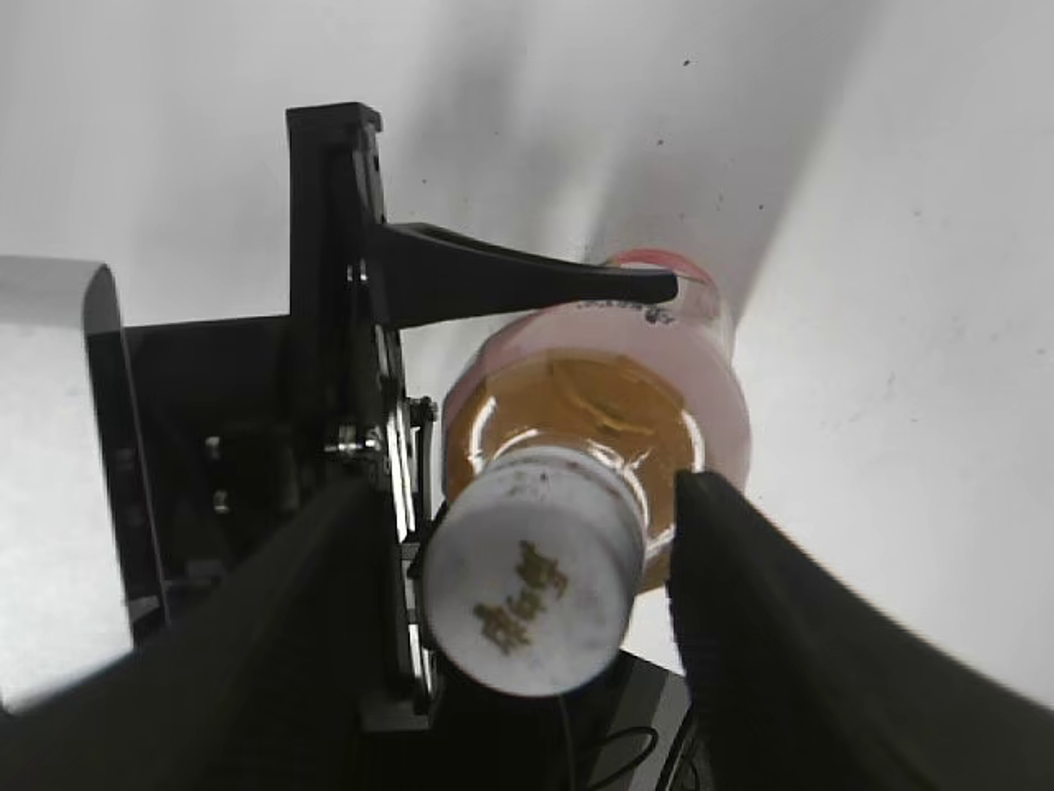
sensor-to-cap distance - 0.097 m.
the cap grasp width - 0.026 m.
